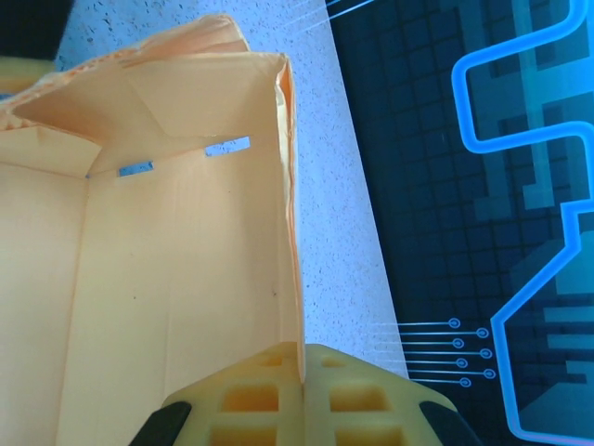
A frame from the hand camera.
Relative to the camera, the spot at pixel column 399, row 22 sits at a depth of 500 millimeters.
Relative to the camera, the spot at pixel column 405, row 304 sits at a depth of 612 millimeters.
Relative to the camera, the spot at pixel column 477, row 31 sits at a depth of 465 millimeters.
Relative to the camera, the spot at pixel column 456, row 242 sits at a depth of 550 millimeters.
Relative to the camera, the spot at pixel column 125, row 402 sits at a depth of 138 millimeters.
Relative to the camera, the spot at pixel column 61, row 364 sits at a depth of 146 millimeters.
